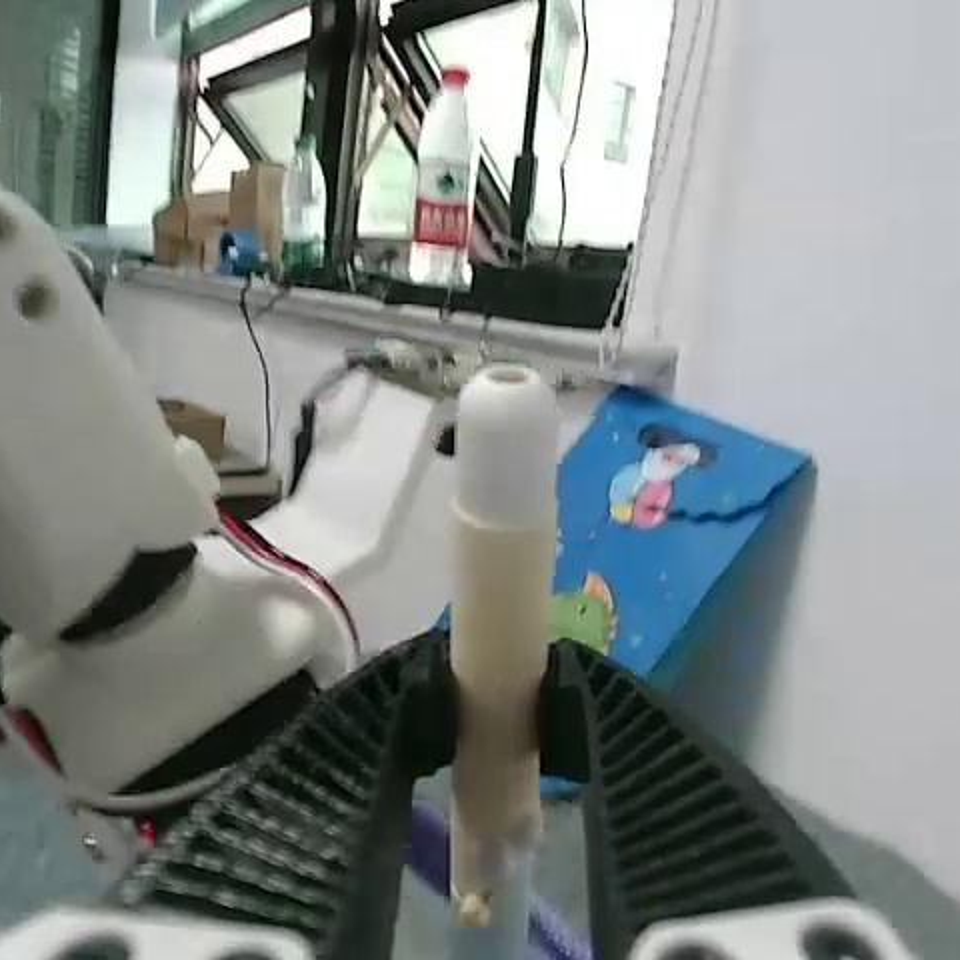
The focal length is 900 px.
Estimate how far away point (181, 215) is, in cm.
167.1
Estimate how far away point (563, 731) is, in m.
0.118
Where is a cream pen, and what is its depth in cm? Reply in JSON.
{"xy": [503, 541], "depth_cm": 11.1}
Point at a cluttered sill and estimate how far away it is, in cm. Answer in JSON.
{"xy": [331, 321], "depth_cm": 109.8}
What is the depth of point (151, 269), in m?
1.722
